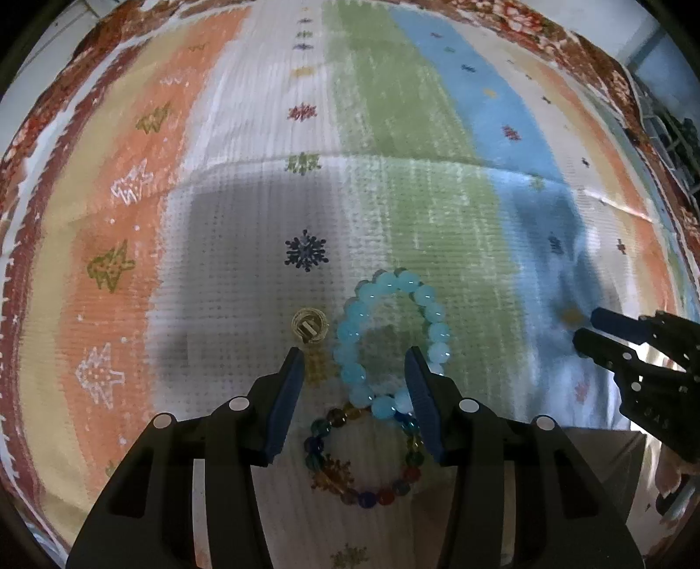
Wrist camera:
Q1. If you stretched a string from pixel [294, 185] straight to pixel [248, 75], how long would it be? I need it in centimeters. Answer in JSON.
A1. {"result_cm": 14.9}

Q2. If you stretched a string from pixel [311, 394] straight to pixel [181, 284], how long would it be? I need it in centimeters. Answer in JSON.
A2. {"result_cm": 9.1}

Q3. If you stretched a string from pixel [174, 271] straight to pixel [376, 124], how long would it be? I need it in centimeters. Answer in JSON.
A3. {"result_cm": 16.8}

Q4. How much distance separates the camera from pixel [248, 75]? I need it in centimeters. Answer in JSON.
A4. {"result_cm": 17.2}

